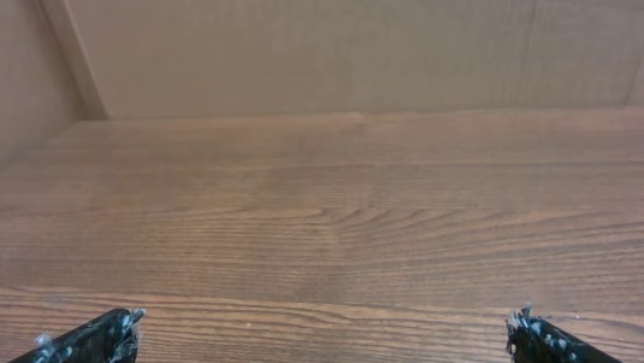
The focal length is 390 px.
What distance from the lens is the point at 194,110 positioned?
0.650 meters

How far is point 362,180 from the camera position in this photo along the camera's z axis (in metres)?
0.438

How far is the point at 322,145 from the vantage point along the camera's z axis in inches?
20.53

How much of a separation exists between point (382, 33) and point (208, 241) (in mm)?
367

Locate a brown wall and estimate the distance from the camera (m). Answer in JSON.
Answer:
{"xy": [330, 39], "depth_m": 0.560}

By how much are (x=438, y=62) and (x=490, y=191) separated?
9.38 inches

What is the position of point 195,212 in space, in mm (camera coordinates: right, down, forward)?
(-134, 34, 418)

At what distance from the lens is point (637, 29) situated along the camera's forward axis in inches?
19.50

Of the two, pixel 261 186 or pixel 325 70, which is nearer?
pixel 261 186

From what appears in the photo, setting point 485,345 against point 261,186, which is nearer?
point 485,345

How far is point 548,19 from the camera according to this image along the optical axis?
505 mm

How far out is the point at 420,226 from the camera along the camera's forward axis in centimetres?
36.0

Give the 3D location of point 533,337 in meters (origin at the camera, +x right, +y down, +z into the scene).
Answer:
(0.048, 0.035, 0.086)

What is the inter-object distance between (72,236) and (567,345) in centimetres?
44.9

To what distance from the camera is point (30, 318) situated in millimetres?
314

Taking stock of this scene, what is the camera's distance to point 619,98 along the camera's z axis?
54.1 centimetres

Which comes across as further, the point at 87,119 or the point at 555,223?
the point at 87,119

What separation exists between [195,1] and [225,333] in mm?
472
